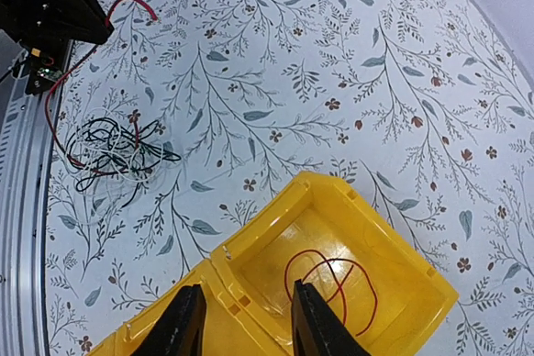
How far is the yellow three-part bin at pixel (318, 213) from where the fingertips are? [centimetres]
21.7
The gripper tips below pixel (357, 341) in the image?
no
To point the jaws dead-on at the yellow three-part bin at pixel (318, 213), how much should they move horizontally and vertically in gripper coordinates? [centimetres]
7.5 right, then 10.6 down
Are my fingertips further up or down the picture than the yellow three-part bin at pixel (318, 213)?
down
